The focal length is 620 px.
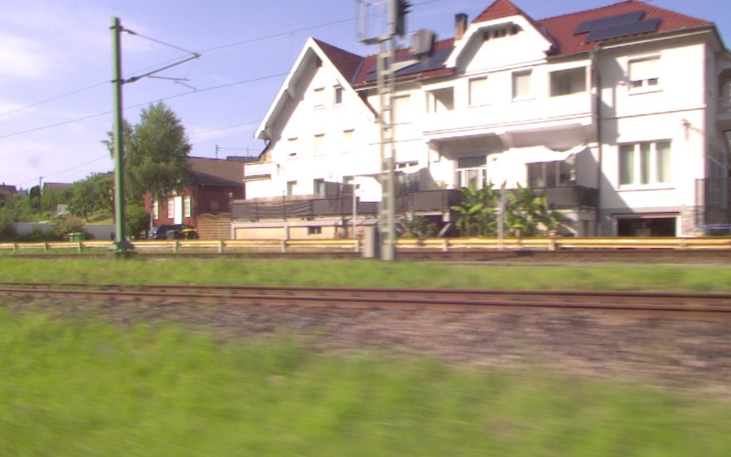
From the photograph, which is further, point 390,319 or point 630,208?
point 630,208

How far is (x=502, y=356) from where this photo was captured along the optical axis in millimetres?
5741

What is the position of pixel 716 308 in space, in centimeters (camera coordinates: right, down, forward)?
(418, 91, 710)

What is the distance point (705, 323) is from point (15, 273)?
61.6 feet

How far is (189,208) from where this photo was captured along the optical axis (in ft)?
189

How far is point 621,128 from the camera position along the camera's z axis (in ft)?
90.4

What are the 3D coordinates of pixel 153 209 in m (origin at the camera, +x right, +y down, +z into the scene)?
(-17.46, -1.48, 53.80)

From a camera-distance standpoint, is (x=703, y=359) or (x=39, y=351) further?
(x=39, y=351)

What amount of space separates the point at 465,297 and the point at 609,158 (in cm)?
2150

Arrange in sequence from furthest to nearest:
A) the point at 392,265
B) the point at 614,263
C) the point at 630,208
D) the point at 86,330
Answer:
the point at 630,208 → the point at 392,265 → the point at 614,263 → the point at 86,330

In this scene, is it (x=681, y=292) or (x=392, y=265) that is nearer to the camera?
(x=681, y=292)

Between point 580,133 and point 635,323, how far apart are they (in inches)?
960

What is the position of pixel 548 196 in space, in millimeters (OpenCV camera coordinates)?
(7956, -1318, 26609)

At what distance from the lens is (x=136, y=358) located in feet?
23.9

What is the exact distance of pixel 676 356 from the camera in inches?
202

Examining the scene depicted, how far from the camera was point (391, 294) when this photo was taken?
9783 millimetres

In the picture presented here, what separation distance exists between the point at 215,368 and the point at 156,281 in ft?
26.6

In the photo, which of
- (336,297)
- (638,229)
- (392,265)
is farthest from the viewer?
(638,229)

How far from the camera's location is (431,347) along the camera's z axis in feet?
20.6

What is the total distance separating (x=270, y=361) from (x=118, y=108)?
55.7 ft

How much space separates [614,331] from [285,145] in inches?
1428

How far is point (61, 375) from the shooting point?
280 inches

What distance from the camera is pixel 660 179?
26881 mm
